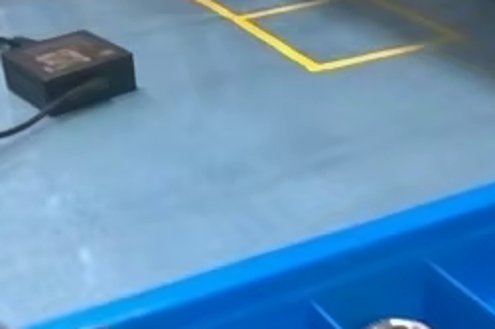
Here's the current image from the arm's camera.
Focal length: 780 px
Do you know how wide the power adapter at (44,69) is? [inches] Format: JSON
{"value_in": 3.7}

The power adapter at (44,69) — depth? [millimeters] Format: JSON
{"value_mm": 558}

